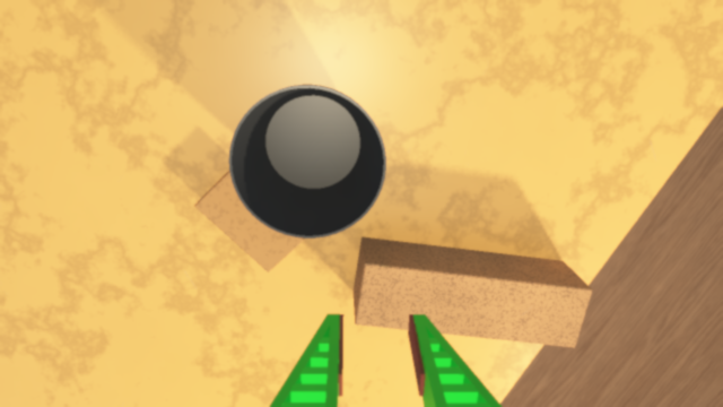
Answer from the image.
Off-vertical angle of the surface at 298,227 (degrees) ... 4
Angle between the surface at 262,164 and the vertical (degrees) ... 14
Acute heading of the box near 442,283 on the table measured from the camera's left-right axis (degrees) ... 8
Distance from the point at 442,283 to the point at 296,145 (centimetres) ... 12.8
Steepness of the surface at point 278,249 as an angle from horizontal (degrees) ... 0
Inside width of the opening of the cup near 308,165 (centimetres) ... 8.1
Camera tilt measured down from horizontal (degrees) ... 72
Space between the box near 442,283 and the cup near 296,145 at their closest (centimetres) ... 3.4
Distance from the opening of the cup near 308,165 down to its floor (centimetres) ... 6.1
